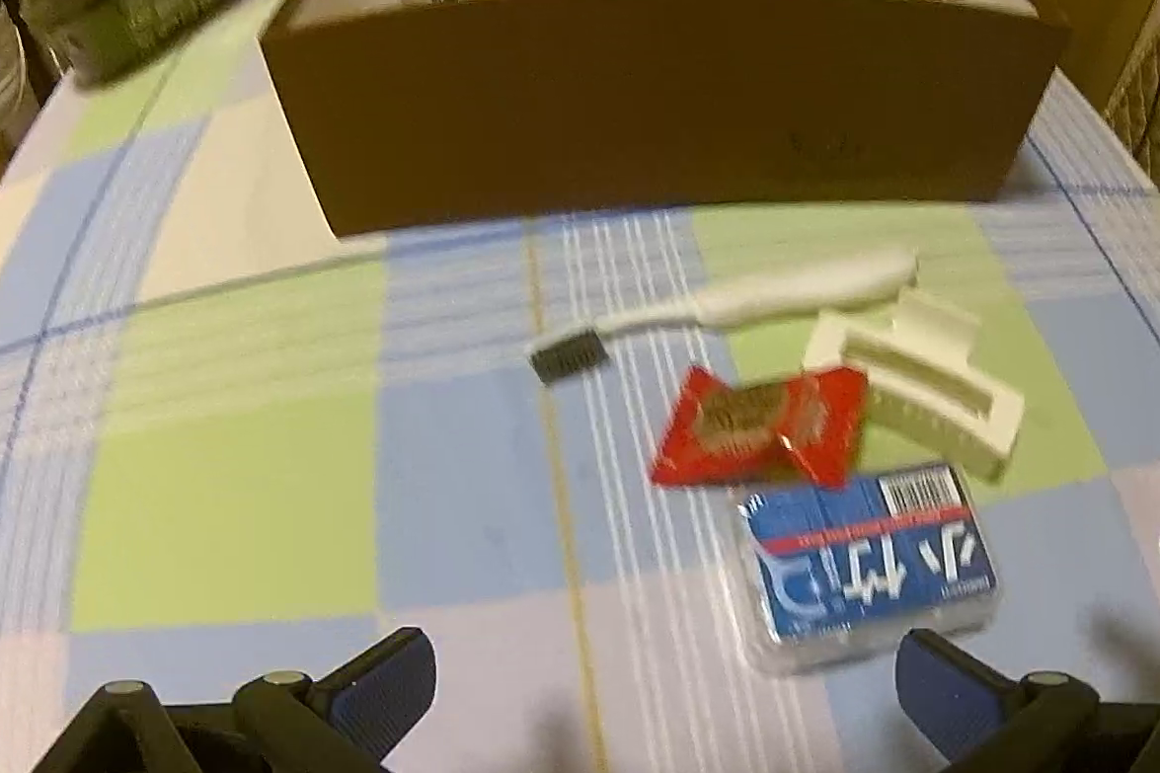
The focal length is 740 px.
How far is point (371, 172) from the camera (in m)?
0.296
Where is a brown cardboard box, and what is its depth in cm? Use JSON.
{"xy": [611, 85], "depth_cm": 27.4}
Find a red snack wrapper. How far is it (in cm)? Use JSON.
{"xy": [804, 424], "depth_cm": 24.6}
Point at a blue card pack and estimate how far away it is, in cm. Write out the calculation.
Location: (853, 567)
Edges: (854, 477), (879, 647)
Span in the image = √((879 - 854)² + (647 - 477)²) = 172 px
Real span ≈ 5.6 cm
Distance = focal length · real span / span in the image = 740 · 5.6 / 172 = 24.1 cm
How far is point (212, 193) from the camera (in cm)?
34.9
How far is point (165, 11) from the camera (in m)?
0.408
